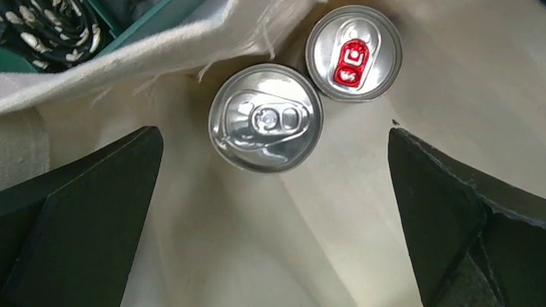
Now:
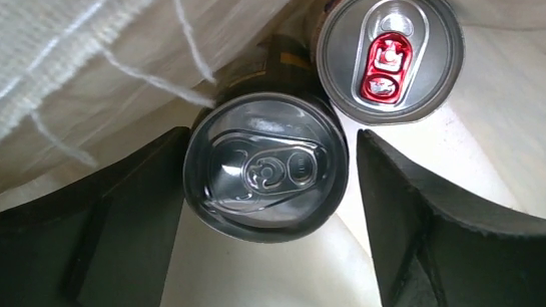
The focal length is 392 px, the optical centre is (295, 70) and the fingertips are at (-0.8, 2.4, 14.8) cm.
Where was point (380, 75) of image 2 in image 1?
[347, 67]
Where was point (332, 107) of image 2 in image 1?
[314, 87]
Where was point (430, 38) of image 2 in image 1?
[381, 47]
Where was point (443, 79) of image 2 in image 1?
[388, 76]
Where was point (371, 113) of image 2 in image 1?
[340, 95]
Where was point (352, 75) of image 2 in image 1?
[329, 66]
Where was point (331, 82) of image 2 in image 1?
[315, 69]
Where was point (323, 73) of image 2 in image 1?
[310, 62]
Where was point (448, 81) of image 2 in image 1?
[391, 78]
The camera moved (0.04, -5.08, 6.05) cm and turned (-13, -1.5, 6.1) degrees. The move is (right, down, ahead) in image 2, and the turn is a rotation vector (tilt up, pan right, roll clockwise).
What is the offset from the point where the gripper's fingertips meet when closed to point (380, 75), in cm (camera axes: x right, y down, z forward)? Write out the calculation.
Same point in image 1: (347, 67)
Lens distortion: small
Corrected for the turn = (347, 67) rotated by (13, 1.5, -6.1) degrees = (354, -30)
Parallax in y = -30 - 75 = -105 px
Pixels from centre = -30 - 70 = -100 px
Depth = (focal length * move down - pixels from centre * move ahead) / parallax = (392 * (-5.08) - (-100) * 6.05) / (-105) = (-1991.36 - (-605)) / (-105) = -1386.36 / (-105) = 13.2 cm
Right of the camera = (x - centre x) * depth / focal length = (380 - 295) * 13.2 / 392 = 2.9 cm
Down from the camera = (y - centre y) * depth / focal length = (75 - 70) * 13.2 / 392 = 0.2 cm
From the fingertips = (right, down, depth) - fingertips = (2.9, 0.2, 13.2) - (-0.8, 2.4, 14.8) = (3.7, -2.2, -1.6) cm
Would the fingertips close on that exact spot? no
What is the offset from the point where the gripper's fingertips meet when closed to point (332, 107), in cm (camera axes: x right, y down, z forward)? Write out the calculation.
Same point in image 1: (314, 87)
Lens distortion: small
Corrected for the turn = (314, 87) rotated by (13, 1.5, -6.1) degrees = (322, -5)
Parallax in y = -5 - 107 = -112 px
Pixels from centre = -5 - 70 = -75 px
Depth = (focal length * move down - pixels from centre * move ahead) / parallax = (392 * (-5.08) - (-75) * 6.05) / (-112) = (-1991.36 - (-453.75)) / (-112) = -1537.61 / (-112) = 13.7 cm
Right of the camera = (x - centre x) * depth / focal length = (332 - 295) * 13.7 / 392 = 1.3 cm
Down from the camera = (y - centre y) * depth / focal length = (107 - 70) * 13.7 / 392 = 1.3 cm
From the fingertips = (right, down, depth) - fingertips = (1.3, 1.3, 13.7) - (-0.8, 2.4, 14.8) = (2.1, -1.1, -1.1) cm
Would the fingertips close on that exact spot? maybe
